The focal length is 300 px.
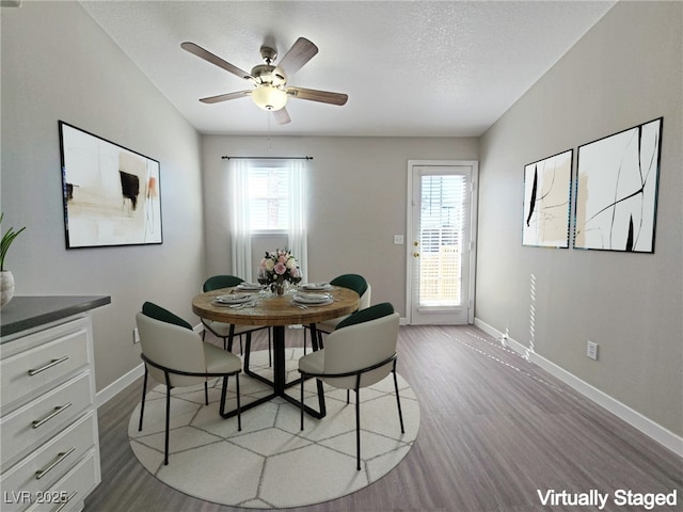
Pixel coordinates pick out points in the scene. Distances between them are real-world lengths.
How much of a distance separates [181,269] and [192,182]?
107 centimetres

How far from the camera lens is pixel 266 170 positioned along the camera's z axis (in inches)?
154

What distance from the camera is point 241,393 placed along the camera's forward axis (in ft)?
7.50

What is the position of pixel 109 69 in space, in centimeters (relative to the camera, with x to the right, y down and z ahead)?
(-170, -136, 217)

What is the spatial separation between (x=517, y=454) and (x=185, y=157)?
3.98m

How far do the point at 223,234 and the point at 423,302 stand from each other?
286 cm

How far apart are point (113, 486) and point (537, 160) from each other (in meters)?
3.84

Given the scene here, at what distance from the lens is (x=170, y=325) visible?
1.49 metres

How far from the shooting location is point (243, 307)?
182 cm

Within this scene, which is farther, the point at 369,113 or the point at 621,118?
the point at 369,113

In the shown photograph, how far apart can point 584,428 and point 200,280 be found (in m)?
3.95

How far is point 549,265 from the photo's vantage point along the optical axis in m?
2.66

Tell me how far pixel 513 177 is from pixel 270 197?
9.49ft

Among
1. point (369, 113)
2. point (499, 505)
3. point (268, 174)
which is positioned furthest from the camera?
point (268, 174)

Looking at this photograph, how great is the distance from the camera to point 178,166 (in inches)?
129

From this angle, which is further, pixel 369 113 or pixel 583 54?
pixel 369 113

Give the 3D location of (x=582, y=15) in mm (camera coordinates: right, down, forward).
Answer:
(1632, -1632, 2010)

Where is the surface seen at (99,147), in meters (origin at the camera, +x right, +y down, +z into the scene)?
(-1.71, -0.77, 2.10)

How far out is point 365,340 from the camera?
1506 millimetres

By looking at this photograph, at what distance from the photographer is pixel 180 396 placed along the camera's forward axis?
226cm

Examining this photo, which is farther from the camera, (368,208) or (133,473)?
(368,208)

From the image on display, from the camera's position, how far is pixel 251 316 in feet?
5.37

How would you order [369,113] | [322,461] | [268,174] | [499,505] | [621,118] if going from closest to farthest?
[499,505] < [322,461] < [621,118] < [369,113] < [268,174]
